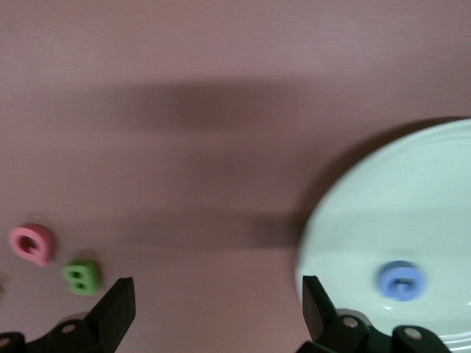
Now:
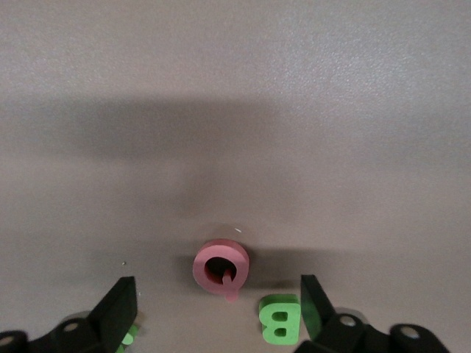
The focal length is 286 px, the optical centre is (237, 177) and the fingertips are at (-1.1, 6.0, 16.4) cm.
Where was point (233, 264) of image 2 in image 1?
[33, 240]
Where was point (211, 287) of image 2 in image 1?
[23, 254]
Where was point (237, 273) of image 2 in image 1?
[39, 246]
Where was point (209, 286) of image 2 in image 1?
[21, 254]
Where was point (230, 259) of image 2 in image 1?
[31, 236]
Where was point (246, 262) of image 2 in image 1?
[43, 240]
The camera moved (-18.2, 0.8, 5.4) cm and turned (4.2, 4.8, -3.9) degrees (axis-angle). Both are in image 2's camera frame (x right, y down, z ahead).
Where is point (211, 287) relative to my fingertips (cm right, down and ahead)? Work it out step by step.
Match in image 1: (23, 254)
Lens distortion: small
Corrected for the turn = (23, 254) rotated by (-4.2, -4.8, 3.9) degrees = (-29, 266)
Parallax in x = -29 − 211 = -240 px
Pixels from centre = -29 − 237 = -266 px
Depth = (focal length × move right − pixels from centre × move ahead) / parallax = (286 × (-18.2) − (-266) × 5.4) / (-240) = (-5205.2 − (-1436.4)) / (-240) = -3768.8 / (-240) = 15.7 cm
Right of the camera = (x − centre x) × depth / focal length = (211 − 237) × 15.7 / 286 = -1.4 cm
Down from the camera = (y − centre y) × depth / focal length = (287 − 177) × 15.7 / 286 = 6.0 cm
Offset = (right, down, depth) − fingertips = (-1.4, 6.0, 15.7) − (-1.1, 6.0, 16.4) = (-0.3, 0.0, -0.7) cm
Between the fingers? yes
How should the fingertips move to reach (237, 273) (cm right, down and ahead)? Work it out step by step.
Match in image 1: (39, 246)
Lens distortion: small
Corrected for the turn = (39, 246) rotated by (-4.2, -4.8, 3.9) degrees = (-9, 258)
Parallax in x = -9 − 237 = -246 px
Pixels from centre = -9 − 237 = -246 px
Depth = (focal length × move right − pixels from centre × move ahead) / parallax = (286 × (-18.2) − (-246) × 5.4) / (-246) = (-5205.2 − (-1328.4)) / (-246) = -3876.8 / (-246) = 15.8 cm
Right of the camera = (x − centre x) × depth / focal length = (237 − 237) × 15.8 / 286 = 0.0 cm
Down from the camera = (y − centre y) × depth / focal length = (273 − 177) × 15.8 / 286 = 5.3 cm
Offset = (right, down, depth) − fingertips = (0.0, 5.3, 15.8) − (-1.1, 6.0, 16.4) = (1.1, -0.7, -0.6) cm
Between the fingers? yes
